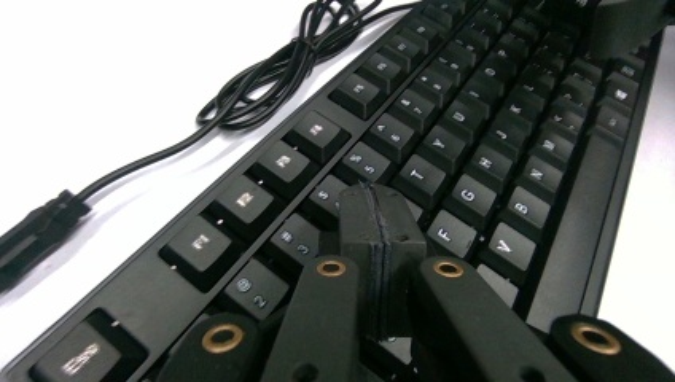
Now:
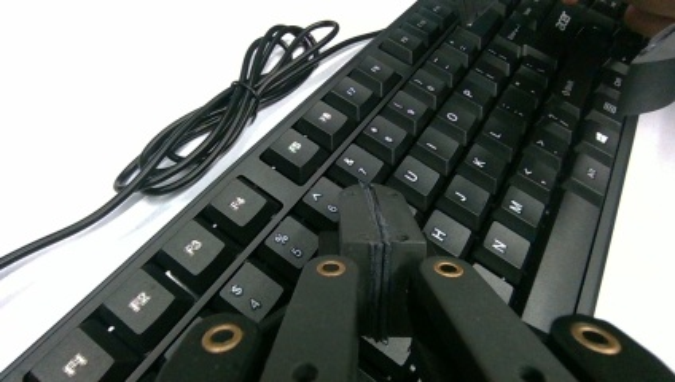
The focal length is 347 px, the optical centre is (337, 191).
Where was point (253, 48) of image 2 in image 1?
[308, 10]
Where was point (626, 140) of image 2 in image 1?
[643, 98]
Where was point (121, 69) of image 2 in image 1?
[188, 28]
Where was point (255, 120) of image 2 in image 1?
[311, 74]
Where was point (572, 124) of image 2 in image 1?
[595, 82]
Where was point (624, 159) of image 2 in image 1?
[641, 114]
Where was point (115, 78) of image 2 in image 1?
[183, 35]
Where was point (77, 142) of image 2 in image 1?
[157, 87]
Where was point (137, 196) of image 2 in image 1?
[216, 131]
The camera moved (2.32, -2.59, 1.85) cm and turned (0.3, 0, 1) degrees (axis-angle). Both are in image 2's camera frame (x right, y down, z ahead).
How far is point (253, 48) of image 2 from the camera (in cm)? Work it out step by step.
In image 1: (308, 10)
Lens distortion: small
Without the rotation = (308, 10) rotated by (-0.3, 0, -1) degrees = (305, 13)
Disparity in x = 305 - 253 = 52 px
Pixels from centre = 305 - 337 = -32 px
Depth = (focal length * move right - pixels from centre * move ahead) / disparity = (347 * 2.32 - (-32) * 1.85) / 52 = (805.04 - (-59.2)) / 52 = 864.24 / 52 = 16.6 cm
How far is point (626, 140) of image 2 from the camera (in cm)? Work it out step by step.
In image 1: (643, 98)
Lens distortion: small
Without the rotation = (643, 98) rotated by (-0.3, 0, -1) degrees = (641, 95)
Disparity in y = 95 - 140 = -45 px
Pixels from centre = 95 - 191 = -96 px
Depth = (focal length * move down - pixels from centre * move ahead) / disparity = (347 * (-2.59) - (-96) * 1.85) / (-45) = (-898.73 - (-177.6)) / (-45) = -721.13 / (-45) = 16.0 cm
